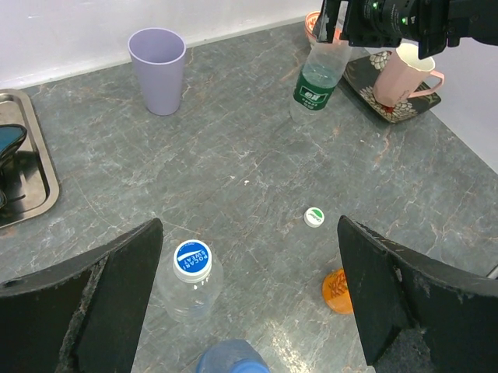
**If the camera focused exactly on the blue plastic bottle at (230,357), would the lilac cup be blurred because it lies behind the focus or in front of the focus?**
behind the focus

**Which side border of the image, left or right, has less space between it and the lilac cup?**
left

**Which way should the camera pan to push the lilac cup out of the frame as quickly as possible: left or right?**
right

